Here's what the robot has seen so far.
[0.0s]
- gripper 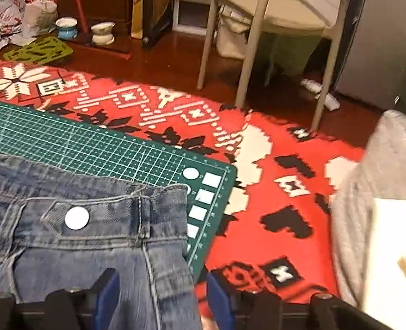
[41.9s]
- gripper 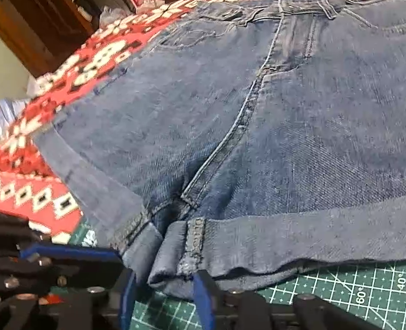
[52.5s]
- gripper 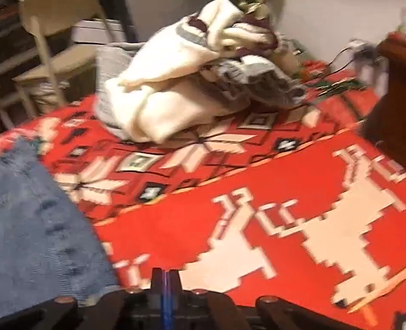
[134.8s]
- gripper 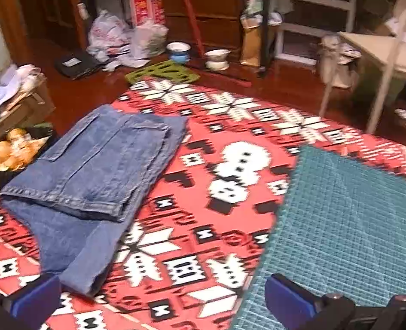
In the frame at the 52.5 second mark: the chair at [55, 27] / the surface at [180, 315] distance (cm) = 111.6
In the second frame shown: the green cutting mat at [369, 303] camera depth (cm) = 12.8
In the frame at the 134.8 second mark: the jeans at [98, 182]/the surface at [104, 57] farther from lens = surface at [104, 57]
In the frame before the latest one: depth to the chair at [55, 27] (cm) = 94.3
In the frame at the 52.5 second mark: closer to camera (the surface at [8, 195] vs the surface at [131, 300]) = surface at [131, 300]
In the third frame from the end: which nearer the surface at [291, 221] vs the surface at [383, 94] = surface at [291, 221]
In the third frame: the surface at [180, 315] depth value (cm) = 8.7
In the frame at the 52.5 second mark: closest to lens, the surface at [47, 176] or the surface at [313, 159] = surface at [313, 159]
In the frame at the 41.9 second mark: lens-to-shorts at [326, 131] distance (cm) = 19.9
